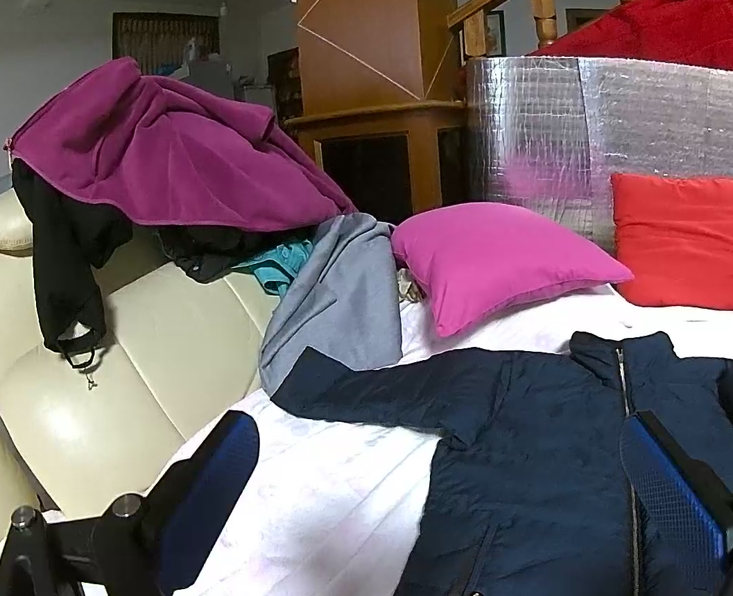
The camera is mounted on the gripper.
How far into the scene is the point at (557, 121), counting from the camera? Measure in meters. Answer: 0.99 m
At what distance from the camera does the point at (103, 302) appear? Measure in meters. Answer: 0.59 m
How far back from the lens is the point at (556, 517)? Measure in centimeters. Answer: 37 cm
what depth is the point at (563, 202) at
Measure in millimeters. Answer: 1070 mm
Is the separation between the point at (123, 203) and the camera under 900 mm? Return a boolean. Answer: True
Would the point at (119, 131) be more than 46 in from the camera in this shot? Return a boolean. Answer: False
